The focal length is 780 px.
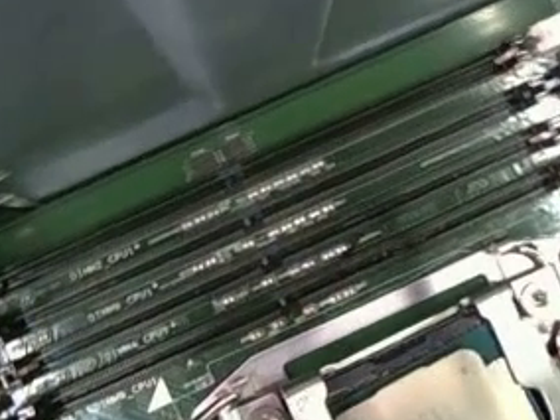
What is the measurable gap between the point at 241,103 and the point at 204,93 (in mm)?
24

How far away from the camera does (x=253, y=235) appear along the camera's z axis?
0.19 m

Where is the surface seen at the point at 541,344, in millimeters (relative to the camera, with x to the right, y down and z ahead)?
(62, 32, 182)

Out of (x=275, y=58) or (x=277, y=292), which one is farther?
(x=277, y=292)

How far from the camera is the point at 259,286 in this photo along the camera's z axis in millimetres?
186

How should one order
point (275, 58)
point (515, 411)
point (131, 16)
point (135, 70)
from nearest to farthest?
point (131, 16)
point (135, 70)
point (275, 58)
point (515, 411)

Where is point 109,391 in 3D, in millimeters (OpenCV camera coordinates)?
(-40, 43, 186)

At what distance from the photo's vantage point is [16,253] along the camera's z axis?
0.18m

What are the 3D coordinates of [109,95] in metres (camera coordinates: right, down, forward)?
(-0.029, -0.019, 0.133)

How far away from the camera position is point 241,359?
186mm

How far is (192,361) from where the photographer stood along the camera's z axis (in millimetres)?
186

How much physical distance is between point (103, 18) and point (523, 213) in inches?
4.91

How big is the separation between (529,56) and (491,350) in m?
0.07

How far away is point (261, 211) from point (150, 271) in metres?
0.03

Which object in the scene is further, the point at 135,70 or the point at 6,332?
the point at 6,332

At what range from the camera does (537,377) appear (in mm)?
181

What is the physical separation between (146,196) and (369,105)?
57 millimetres

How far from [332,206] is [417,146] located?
25mm

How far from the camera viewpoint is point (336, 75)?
18.6cm

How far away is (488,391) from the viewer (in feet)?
0.59

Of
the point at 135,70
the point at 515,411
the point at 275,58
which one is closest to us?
the point at 135,70

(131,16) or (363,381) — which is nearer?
(131,16)

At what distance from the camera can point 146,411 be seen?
0.612ft
